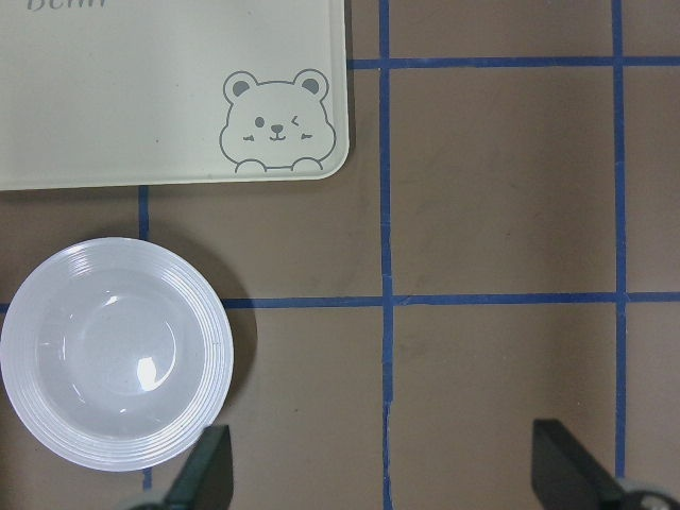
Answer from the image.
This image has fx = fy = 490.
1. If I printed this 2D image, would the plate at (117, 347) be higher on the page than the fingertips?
Yes.
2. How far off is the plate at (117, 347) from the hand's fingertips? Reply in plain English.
About 41.4 cm straight-line.
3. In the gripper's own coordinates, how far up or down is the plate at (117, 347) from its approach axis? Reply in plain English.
Shift 7.3 cm down.
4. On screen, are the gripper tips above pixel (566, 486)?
Yes.
